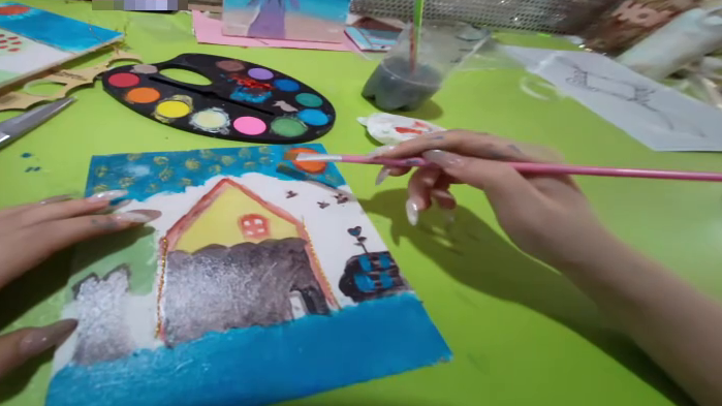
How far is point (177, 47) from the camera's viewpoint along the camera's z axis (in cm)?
28.4

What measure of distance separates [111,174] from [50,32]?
245mm

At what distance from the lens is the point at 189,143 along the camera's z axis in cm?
21.9

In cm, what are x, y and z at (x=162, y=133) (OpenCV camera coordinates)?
(-14.5, -6.3, 21.4)

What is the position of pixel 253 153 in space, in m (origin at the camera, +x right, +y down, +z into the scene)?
(-0.078, -0.046, 0.238)

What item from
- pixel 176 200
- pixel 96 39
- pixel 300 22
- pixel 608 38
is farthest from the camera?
pixel 608 38

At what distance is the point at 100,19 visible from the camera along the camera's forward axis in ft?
0.868

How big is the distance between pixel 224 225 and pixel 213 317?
2.35 inches

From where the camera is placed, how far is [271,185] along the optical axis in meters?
0.228

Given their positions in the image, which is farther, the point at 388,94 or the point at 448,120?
the point at 448,120

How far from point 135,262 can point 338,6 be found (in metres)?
0.445

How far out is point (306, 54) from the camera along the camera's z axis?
36.7 cm

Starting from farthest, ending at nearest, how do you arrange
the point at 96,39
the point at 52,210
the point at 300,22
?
the point at 300,22
the point at 96,39
the point at 52,210

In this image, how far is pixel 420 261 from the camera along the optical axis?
0.250 m

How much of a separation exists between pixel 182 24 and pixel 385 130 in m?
0.314

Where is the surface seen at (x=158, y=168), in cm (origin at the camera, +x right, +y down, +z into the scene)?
(-13.3, -2.5, 19.7)

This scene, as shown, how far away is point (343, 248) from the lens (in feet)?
0.738

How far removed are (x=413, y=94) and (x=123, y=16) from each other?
0.374 metres

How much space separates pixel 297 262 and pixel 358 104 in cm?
21.9

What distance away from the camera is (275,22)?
35.0 centimetres

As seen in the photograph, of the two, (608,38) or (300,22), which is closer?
(300,22)

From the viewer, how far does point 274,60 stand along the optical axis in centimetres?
33.1

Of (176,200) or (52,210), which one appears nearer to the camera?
(52,210)
